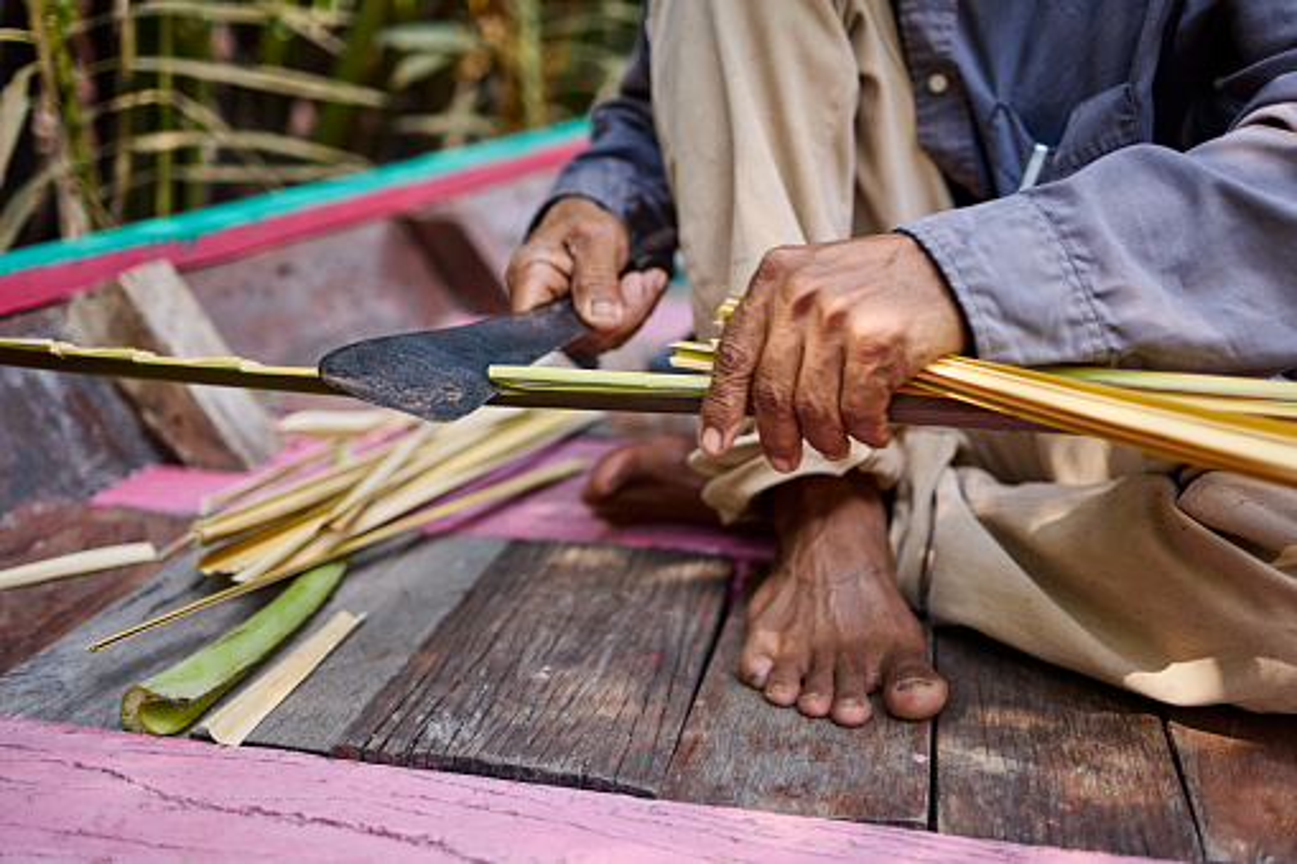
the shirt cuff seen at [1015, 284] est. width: 5.8 cm
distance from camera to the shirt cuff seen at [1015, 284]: 70.2 cm
